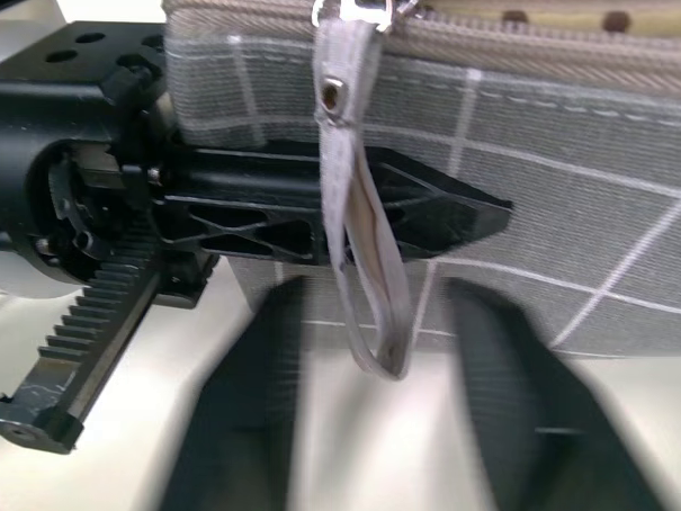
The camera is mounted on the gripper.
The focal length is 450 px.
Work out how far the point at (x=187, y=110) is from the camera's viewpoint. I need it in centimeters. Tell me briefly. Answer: Seen from the camera, the point at (x=187, y=110) lies at a depth of 9.4 centimeters.
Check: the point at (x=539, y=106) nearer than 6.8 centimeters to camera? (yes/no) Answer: no
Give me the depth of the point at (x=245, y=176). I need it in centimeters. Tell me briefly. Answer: The camera is separated from the point at (x=245, y=176) by 9.1 centimeters.
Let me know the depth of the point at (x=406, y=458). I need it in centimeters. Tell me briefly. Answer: The point at (x=406, y=458) lies at roughly 15.3 centimeters from the camera.
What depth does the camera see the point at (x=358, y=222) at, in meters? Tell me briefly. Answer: From where the picture was taken, the point at (x=358, y=222) is about 0.086 meters away.
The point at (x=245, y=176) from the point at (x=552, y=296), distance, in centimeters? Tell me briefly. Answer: The point at (x=245, y=176) and the point at (x=552, y=296) are 8.6 centimeters apart.
